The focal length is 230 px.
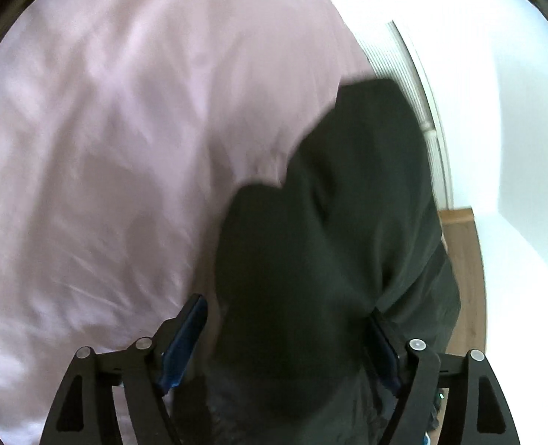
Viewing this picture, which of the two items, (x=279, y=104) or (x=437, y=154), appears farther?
(x=437, y=154)

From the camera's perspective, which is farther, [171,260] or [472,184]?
[472,184]

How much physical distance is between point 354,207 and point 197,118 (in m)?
0.175

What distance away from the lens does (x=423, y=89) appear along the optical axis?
950mm

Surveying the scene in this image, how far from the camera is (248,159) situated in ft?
0.830

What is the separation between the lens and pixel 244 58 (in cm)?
25.6

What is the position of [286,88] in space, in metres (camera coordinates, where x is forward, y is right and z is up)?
(0.335, 0.019, 0.224)

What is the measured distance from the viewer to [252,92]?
269mm

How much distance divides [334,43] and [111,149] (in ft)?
2.666

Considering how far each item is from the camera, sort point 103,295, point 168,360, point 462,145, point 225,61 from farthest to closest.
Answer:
point 462,145 > point 225,61 > point 103,295 > point 168,360

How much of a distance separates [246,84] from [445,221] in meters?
1.810

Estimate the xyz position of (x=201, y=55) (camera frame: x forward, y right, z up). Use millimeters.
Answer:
(202, -84, 193)

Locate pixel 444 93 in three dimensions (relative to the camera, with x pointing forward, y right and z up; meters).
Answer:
(0.890, 0.967, 0.772)

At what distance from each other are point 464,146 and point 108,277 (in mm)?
1739

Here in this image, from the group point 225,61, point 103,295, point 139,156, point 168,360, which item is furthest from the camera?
point 225,61

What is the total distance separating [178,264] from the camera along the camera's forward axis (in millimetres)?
170

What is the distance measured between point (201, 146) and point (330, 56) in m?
0.586

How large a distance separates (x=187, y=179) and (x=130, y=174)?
0.175 ft

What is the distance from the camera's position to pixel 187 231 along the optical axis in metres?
0.181

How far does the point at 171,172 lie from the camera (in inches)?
6.95

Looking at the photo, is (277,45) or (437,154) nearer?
(277,45)

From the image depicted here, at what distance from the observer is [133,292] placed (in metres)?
0.135

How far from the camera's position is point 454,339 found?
937 millimetres
